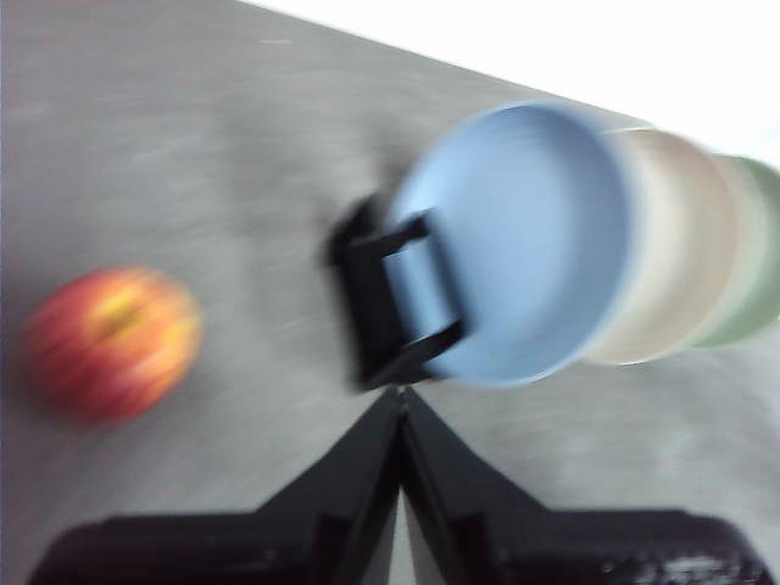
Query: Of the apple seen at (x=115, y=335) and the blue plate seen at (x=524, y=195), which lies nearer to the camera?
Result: apple
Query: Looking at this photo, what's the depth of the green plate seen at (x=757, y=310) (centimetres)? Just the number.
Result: 54.2
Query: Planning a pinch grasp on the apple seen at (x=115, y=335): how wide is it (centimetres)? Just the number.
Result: 7.3
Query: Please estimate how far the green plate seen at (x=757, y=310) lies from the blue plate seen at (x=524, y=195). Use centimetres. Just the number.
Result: 29.0
